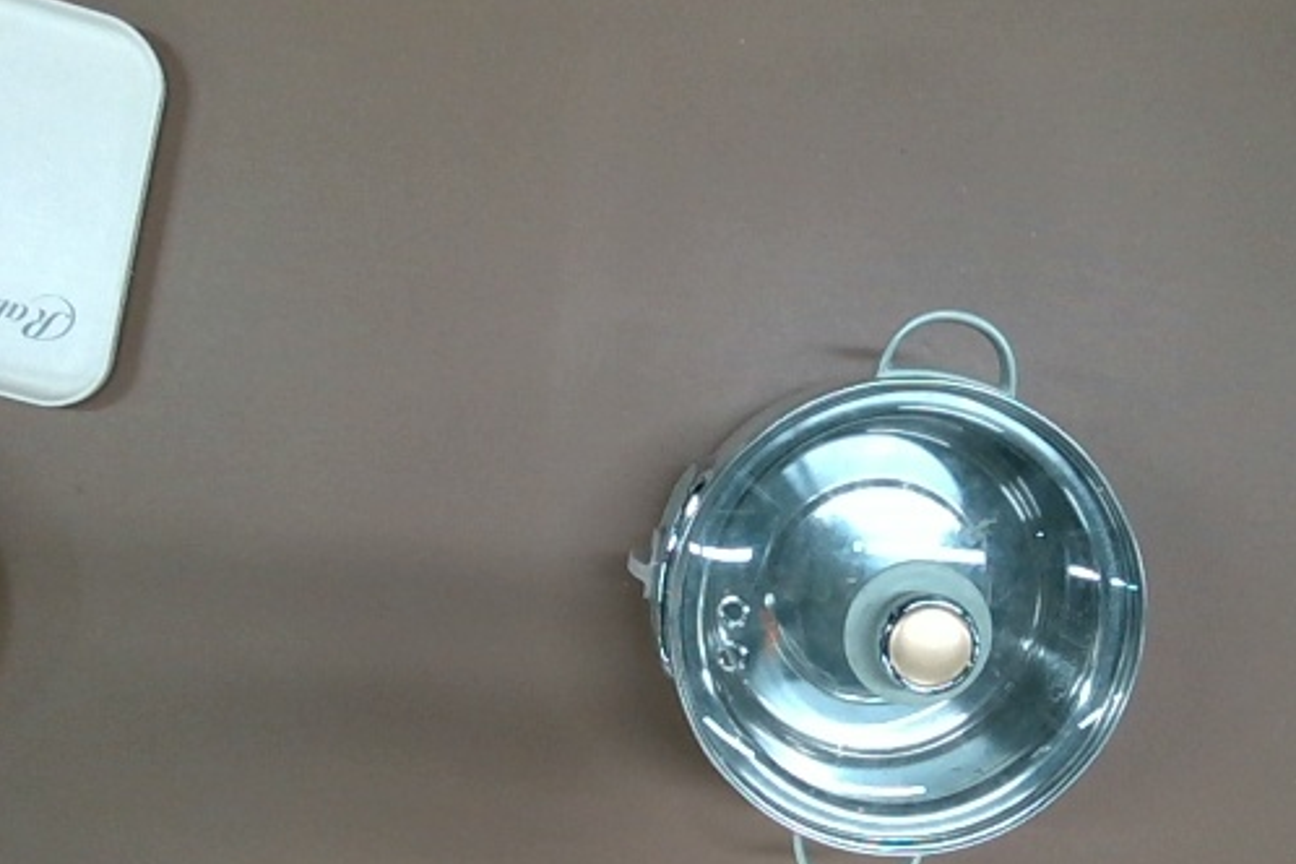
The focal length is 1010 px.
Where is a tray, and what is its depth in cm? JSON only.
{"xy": [32, 193], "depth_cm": 56.3}
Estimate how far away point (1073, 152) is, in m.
0.608
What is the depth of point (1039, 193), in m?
0.609
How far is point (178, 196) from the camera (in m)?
0.574
